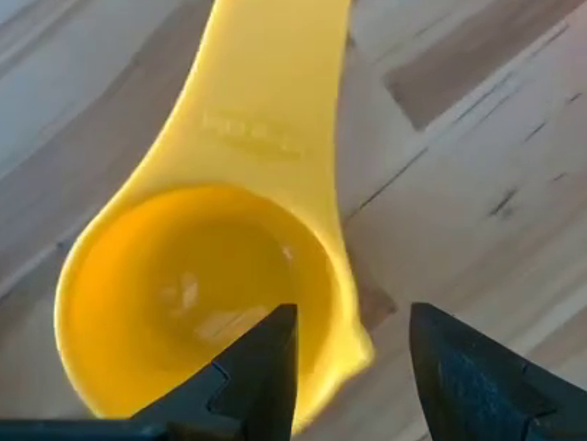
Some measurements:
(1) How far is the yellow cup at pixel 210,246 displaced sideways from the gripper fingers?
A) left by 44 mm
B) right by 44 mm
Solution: A)
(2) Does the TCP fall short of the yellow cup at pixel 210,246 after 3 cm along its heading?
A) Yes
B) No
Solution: A)
